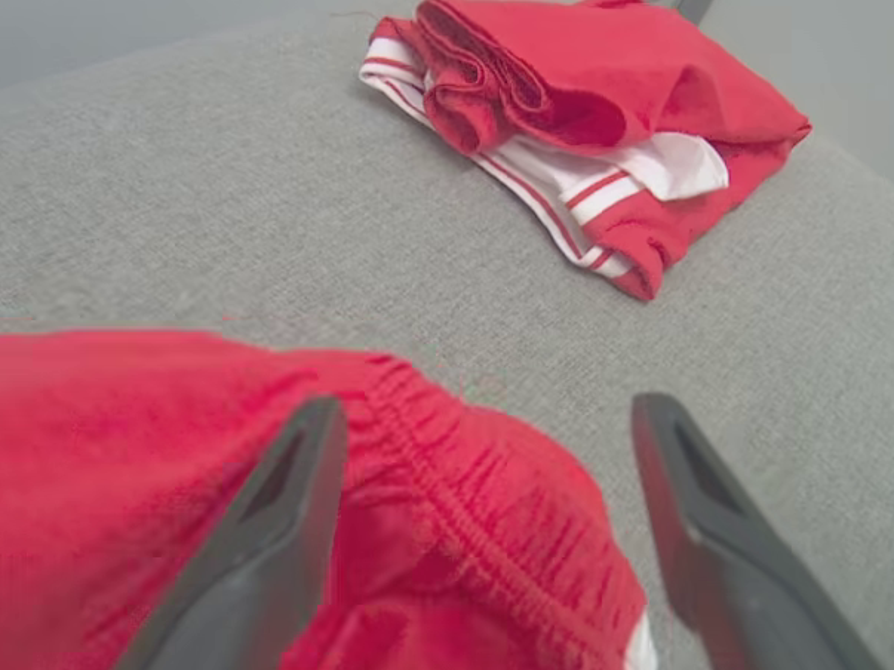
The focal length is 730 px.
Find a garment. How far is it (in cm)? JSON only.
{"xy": [589, 77], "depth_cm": 30.4}
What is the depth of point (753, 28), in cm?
98.6
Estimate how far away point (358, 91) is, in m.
0.34
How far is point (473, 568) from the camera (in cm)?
12.0
